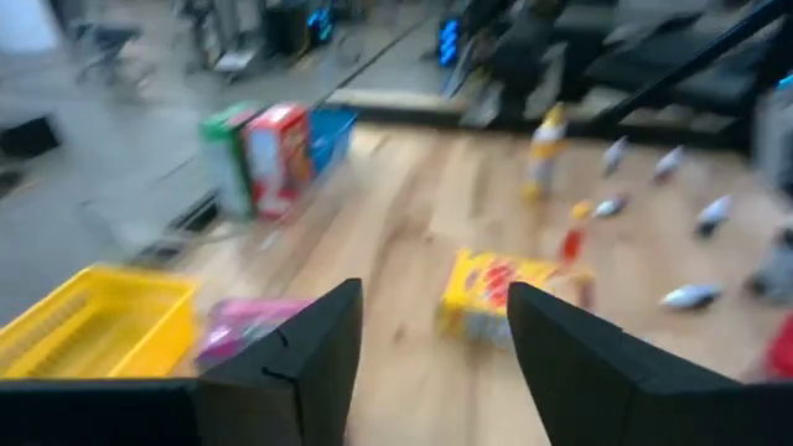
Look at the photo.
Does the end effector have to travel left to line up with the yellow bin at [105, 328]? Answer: yes
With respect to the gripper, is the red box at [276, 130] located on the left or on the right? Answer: Compared with the jaws, the red box at [276, 130] is off to the left.
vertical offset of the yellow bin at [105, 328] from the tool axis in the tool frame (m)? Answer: Aligning the fingers with the yellow bin at [105, 328], as seen in the wrist camera, takes a vertical move of 0.159 m down.
